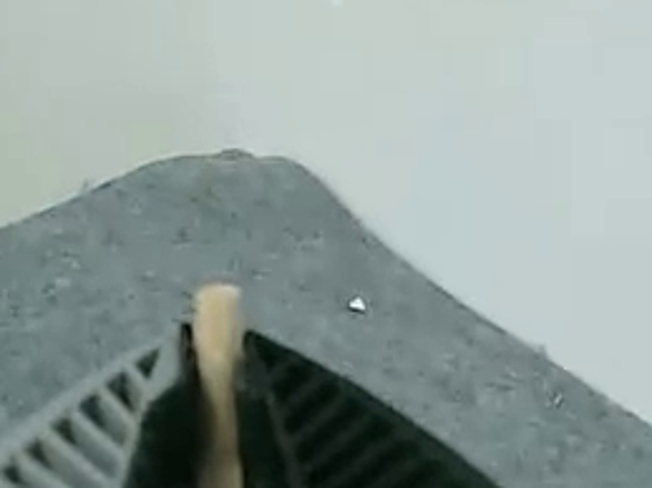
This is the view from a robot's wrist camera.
the spot at (x=79, y=6) to the spot at (x=630, y=127) straight line (millimeters): 381
the spot at (x=565, y=222) z-depth (millimeters): 548
the spot at (x=11, y=418) camera range (millimeters): 419
relative depth the spot at (x=79, y=6) wrt the spot at (x=592, y=245) (millimeters): 185
